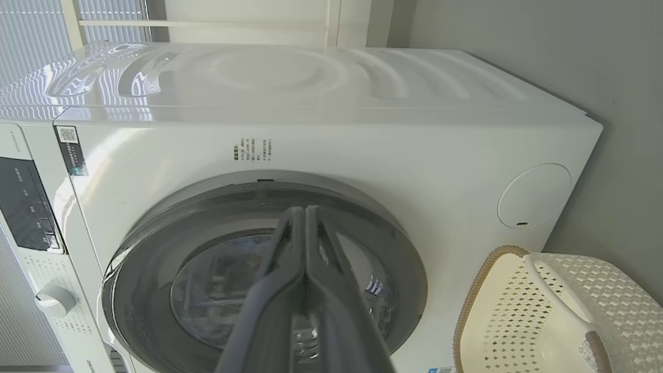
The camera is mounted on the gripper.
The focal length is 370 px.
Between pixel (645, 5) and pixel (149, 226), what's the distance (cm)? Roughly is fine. ~63 cm
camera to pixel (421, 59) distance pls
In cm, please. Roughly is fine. ~63 cm
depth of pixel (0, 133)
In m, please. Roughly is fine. ~0.36 m
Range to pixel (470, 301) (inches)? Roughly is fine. ~24 in
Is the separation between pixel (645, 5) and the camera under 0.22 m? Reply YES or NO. NO
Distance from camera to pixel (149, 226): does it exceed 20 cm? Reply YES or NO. YES
